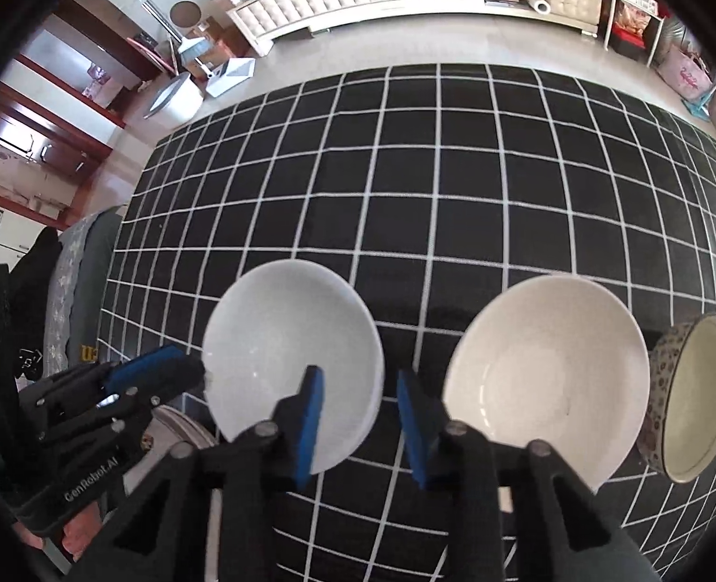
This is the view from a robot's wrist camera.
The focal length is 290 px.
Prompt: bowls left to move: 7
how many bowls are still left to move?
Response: 7 bowls

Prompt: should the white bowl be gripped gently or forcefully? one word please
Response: gently

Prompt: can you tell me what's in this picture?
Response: a gripper is held over a black tablecloth with a white grid pattern that has several bowls on it, with a room and some furniture in the background.

Prompt: Estimate how far from the lens the cream bowl at (546, 376) is. Tell me briefly.
Response: The depth is 12.7 cm.

Prompt: How far apart, point to point, are pixel (569, 451) and the white bowl at (287, 348)? Tell me briefly.
Response: Roughly 18.1 cm.

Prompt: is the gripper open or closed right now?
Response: it's open

